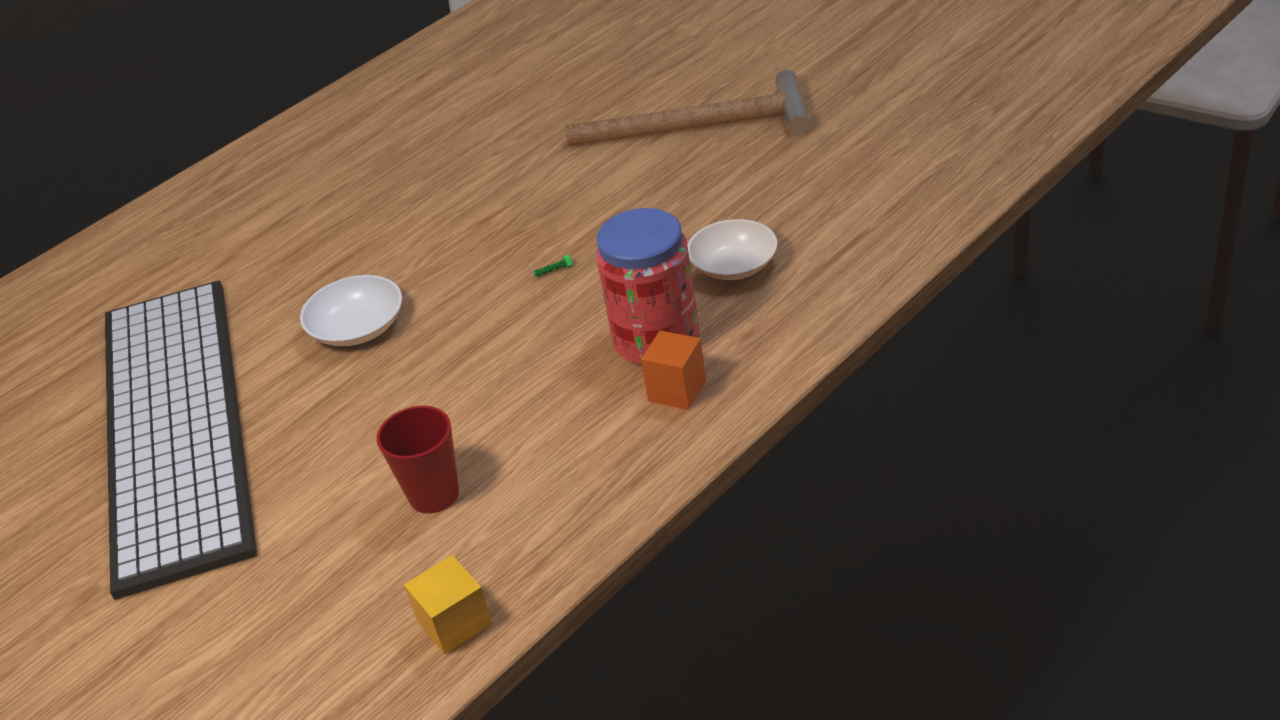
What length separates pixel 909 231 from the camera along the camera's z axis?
156.3 cm

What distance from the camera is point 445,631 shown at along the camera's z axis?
1202 mm

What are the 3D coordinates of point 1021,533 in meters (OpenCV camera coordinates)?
(0.625, 0.284, 2.403)

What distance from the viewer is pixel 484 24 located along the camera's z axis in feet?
6.729

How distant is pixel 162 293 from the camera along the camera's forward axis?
1.663 metres

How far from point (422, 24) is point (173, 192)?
234.5cm

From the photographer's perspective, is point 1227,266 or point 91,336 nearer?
point 91,336

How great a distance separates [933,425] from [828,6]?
3.036 feet

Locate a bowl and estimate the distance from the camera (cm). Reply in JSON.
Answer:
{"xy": [732, 248], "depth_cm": 157.5}

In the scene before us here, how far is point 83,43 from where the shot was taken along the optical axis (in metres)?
4.253

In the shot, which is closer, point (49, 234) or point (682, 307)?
point (682, 307)

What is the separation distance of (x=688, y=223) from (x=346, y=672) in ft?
2.145

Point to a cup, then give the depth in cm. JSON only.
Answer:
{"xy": [427, 469], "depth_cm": 129.6}

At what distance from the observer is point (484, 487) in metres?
1.357

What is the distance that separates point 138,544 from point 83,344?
0.360 m

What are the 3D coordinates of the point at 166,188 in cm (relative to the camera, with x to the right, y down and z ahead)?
(-59.2, -21.5, 183.4)

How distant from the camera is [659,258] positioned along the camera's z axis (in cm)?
137.2

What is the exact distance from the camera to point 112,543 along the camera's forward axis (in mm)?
1348

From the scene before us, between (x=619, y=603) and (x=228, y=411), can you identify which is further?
(x=619, y=603)
